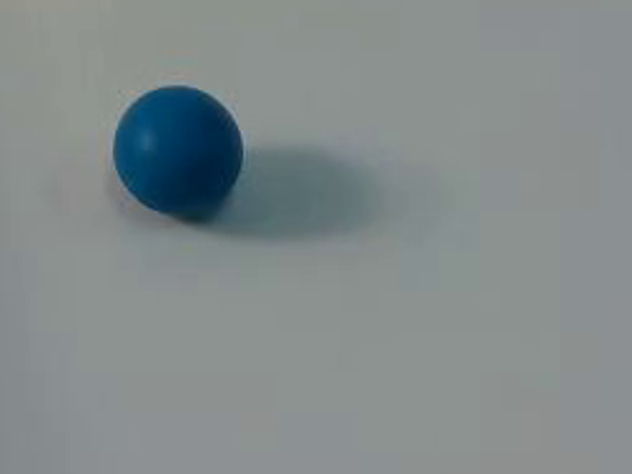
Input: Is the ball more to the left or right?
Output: left
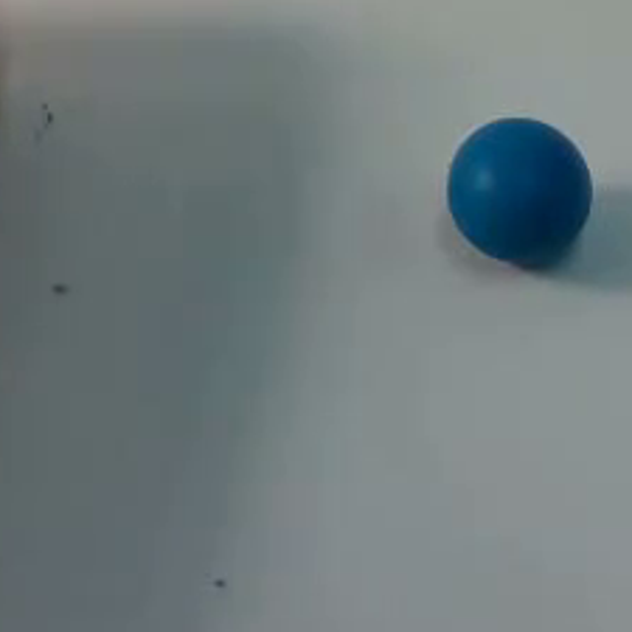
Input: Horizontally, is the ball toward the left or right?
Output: right
